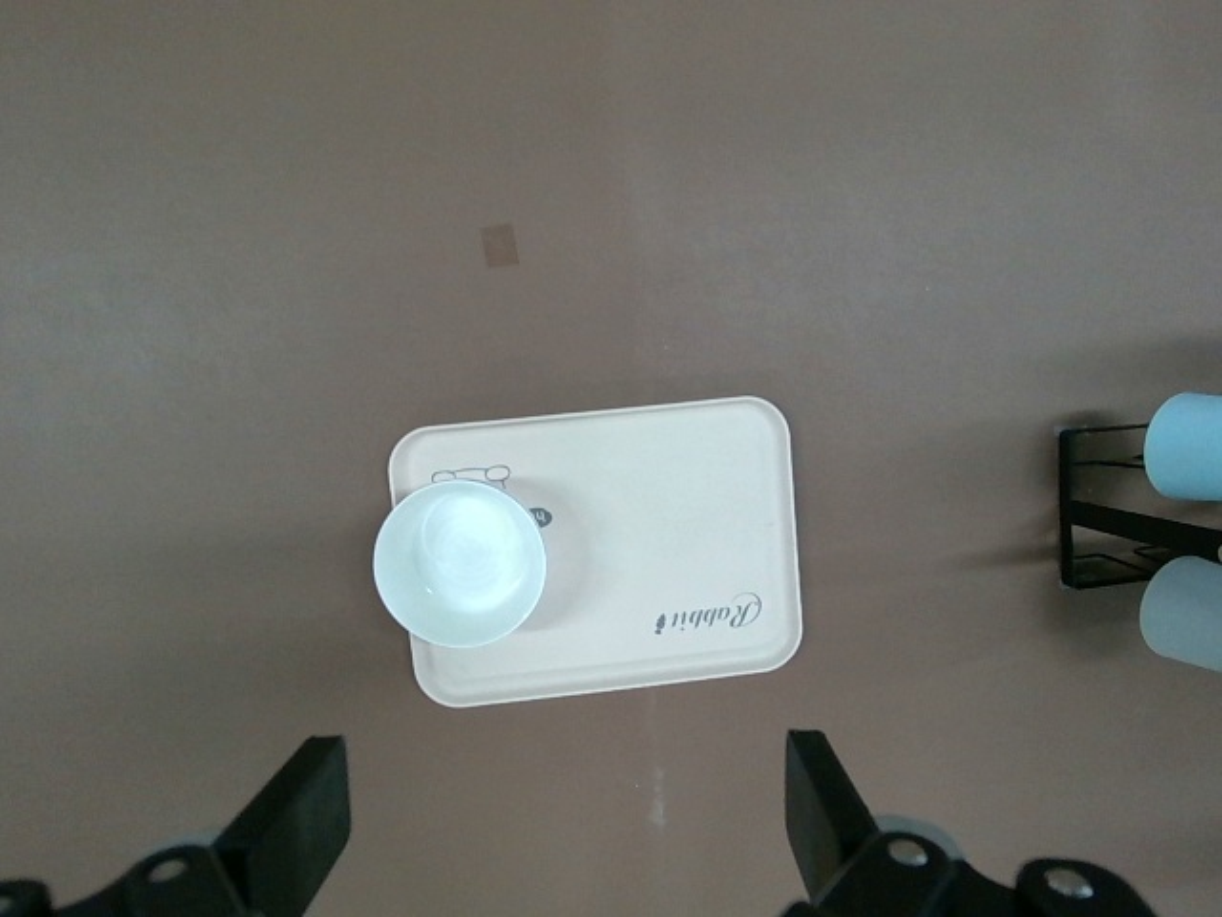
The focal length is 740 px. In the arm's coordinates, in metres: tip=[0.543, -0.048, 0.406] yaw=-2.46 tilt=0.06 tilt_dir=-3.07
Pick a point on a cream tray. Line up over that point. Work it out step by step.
Cream tray: at (650, 556)
Going straight down, the gripper lands at: (575, 481)
Offset right in the picture ≈ 0.056 m
Offset up in the picture ≈ -0.061 m
Picture right, in the arm's axes = (cos(yaw), sin(yaw)) = (cos(-2.46), sin(-2.46)) = (-0.777, -0.630)
Picture up, in the arm's axes = (-sin(yaw), cos(yaw)) = (0.630, -0.777)
Move = offset right × picture right + offset up × picture up = 0.056 × (-0.777, -0.630) + (-0.061) × (0.630, -0.777) = (-0.082, 0.012) m
Goal = tip + move = (0.543, -0.048) + (-0.082, 0.012) = (0.461, -0.036) m
Distance to move = √((-0.082)² + 0.012²) = 0.083 m
Lined up already (within 0.02 m)? 0.083 ≥ 0.02, so no
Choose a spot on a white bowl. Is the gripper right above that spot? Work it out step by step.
White bowl: at (459, 564)
Going straight down, the gripper lands at: (575, 481)
Offset right in the picture ≈ -0.089 m
Offset up in the picture ≈ -0.058 m
Picture right, in the arm's axes = (cos(yaw), sin(yaw)) = (cos(-2.46), sin(-2.46)) = (-0.777, -0.630)
Picture up, in the arm's axes = (-sin(yaw), cos(yaw)) = (0.630, -0.777)
Move = offset right × picture right + offset up × picture up = -0.089 × (-0.777, -0.630) + (-0.058) × (0.630, -0.777) = (0.033, 0.101) m
Goal = tip + move = (0.543, -0.048) + (0.033, 0.101) = (0.576, 0.053) m
Distance to move = √(0.033² + 0.101²) = 0.106 m
Lined up (within 0.02 m)? 0.106 ≥ 0.02, so no
